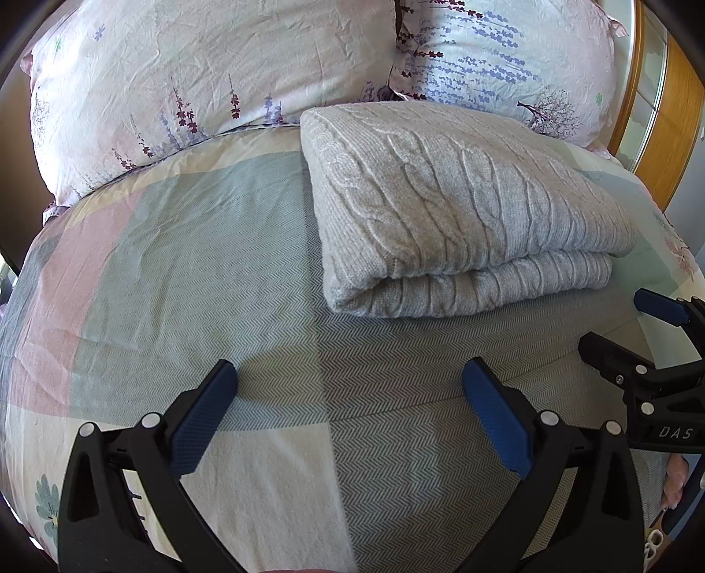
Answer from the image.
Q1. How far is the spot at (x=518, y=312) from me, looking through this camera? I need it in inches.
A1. 5.0

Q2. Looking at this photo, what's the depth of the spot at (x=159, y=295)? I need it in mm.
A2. 131

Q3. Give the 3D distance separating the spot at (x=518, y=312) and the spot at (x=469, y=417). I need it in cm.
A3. 6.6

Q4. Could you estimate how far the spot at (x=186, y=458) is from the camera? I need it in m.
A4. 0.060

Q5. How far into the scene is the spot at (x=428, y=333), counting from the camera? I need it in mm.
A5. 121

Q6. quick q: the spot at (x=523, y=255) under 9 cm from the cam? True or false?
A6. false

